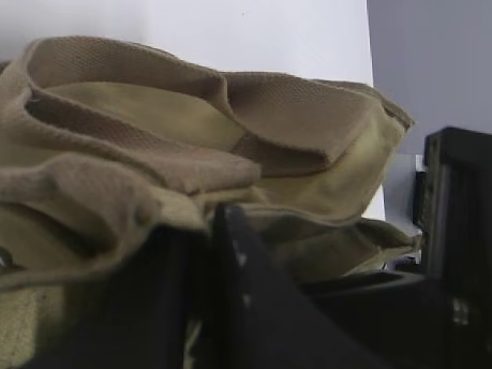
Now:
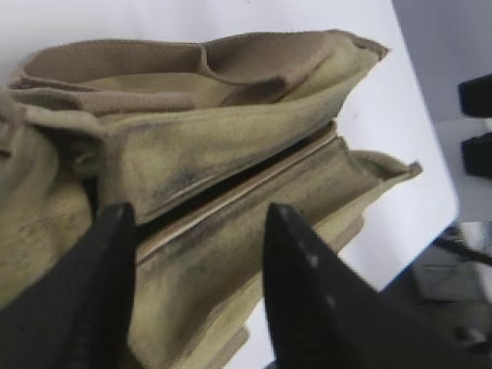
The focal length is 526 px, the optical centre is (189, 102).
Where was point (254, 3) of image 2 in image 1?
[248, 19]
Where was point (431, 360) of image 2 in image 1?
on the gripper
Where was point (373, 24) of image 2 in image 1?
[350, 59]
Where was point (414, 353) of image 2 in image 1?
on the gripper
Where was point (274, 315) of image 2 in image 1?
on the gripper
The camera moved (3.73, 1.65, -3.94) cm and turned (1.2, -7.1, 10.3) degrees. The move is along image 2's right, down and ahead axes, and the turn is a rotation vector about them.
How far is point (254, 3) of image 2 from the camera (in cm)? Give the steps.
Same point in image 1: (248, 19)
Lens distortion: small
Without the rotation = (248, 19) rotated by (-1.2, 7.1, -10.3) degrees = (299, 13)
Shift in x = 299 - 254 = 45 px
Pixels from centre = 299 - 189 = 110 px
Depth = (focal length * move right - pixels from centre * move ahead) / shift = (526 * 3.73 - 110 * (-3.94)) / 45 = (1961.98 - (-433.4)) / 45 = 2395.38 / 45 = 53.2 cm
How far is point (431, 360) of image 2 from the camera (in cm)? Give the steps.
Same point in image 1: it moves with the camera, so can't triangulate
Estimated depth: about 6.4 cm
